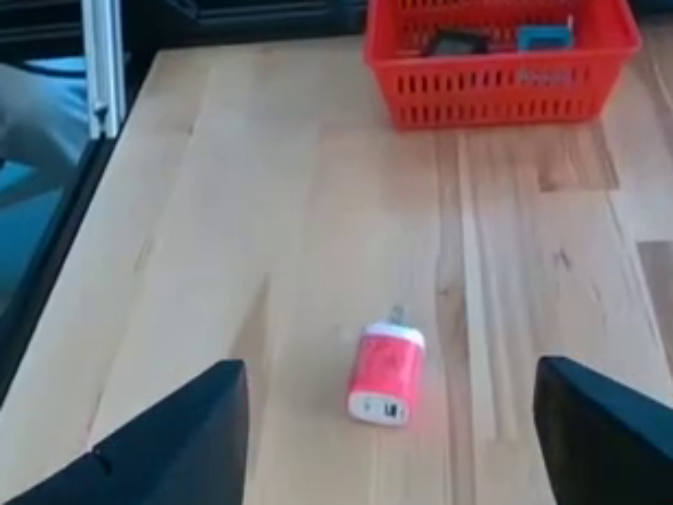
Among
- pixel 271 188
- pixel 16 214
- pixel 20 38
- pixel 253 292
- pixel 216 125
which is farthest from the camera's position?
pixel 16 214

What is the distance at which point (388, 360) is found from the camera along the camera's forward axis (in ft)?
0.985

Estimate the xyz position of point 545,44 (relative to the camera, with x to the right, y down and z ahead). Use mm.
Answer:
(140, -139, 473)

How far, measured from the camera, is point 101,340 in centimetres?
36.7

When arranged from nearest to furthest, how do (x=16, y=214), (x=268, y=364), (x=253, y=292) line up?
1. (x=268, y=364)
2. (x=253, y=292)
3. (x=16, y=214)

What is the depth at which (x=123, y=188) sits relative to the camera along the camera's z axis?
1.476 ft

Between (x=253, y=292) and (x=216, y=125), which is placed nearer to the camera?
(x=253, y=292)

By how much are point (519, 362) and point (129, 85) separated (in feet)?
1.166

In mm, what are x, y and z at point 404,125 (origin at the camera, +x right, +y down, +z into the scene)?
(43, -80, 445)

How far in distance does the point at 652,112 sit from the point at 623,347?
0.180 meters

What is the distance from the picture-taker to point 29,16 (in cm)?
58.7

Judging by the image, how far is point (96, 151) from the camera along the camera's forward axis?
47.9 centimetres

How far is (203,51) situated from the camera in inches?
21.62

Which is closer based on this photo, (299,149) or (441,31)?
(299,149)

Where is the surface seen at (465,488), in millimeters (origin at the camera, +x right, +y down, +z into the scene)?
(53, 97, 289)

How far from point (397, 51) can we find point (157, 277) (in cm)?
23.6

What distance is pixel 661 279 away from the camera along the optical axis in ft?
1.138

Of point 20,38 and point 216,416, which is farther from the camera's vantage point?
point 20,38

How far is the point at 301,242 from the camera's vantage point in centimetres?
39.6

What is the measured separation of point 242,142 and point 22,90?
79.6 cm

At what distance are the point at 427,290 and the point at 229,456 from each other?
10.96 inches

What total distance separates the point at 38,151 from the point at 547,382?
118.7cm

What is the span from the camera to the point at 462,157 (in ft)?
1.403
